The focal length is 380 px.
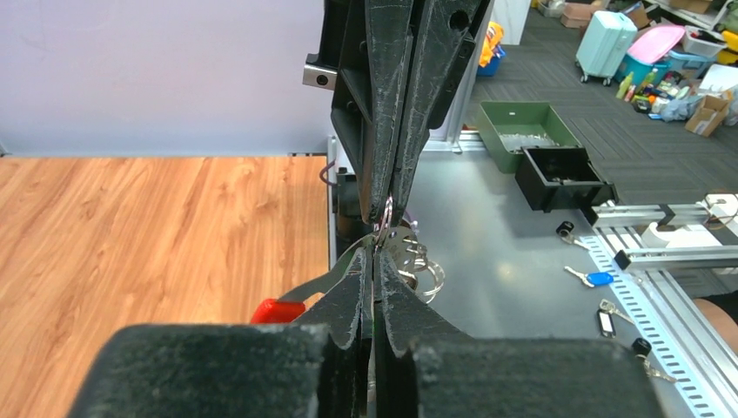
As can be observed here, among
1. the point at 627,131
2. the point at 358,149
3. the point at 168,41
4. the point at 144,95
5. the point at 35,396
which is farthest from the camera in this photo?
the point at 627,131

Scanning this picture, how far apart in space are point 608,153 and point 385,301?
289.0cm

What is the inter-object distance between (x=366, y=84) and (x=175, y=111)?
0.77 m

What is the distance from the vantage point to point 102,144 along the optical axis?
0.83m

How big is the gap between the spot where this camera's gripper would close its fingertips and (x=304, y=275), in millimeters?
477

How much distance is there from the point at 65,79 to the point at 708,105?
3.76m

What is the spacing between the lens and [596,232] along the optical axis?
71.9cm

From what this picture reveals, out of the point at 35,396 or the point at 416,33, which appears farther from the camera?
the point at 35,396

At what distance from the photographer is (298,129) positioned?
855 millimetres

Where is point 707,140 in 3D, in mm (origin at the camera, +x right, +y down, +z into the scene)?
(2438, -528, 2731)

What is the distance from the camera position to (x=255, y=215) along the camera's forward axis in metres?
0.69

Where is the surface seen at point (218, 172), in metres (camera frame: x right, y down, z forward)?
(-0.323, -0.081, 0.768)

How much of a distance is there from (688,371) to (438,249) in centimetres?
39.4

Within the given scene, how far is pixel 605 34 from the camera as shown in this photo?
10.088 feet

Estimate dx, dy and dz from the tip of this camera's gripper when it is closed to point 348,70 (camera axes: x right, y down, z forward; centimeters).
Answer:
(-1.1, -8.3, 2.4)

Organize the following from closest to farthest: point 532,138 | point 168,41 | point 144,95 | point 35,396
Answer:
point 35,396 < point 168,41 < point 144,95 < point 532,138

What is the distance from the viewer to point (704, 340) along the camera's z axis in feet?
1.86

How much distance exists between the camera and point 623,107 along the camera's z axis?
302.5 cm

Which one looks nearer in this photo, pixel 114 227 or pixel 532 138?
pixel 114 227

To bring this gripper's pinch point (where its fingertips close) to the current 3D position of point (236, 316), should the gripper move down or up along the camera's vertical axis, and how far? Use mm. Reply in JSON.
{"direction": "down", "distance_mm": 133}

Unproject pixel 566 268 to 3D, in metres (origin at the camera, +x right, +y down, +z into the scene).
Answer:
(0.329, 0.097, 0.647)

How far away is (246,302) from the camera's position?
1.835ft

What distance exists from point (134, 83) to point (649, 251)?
1.02 metres

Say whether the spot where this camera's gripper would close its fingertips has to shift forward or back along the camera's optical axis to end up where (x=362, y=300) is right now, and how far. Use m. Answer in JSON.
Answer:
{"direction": "back", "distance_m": 0.054}

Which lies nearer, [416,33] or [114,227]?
[416,33]

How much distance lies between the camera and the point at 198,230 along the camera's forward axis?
653 mm

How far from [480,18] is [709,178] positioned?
3.05 metres
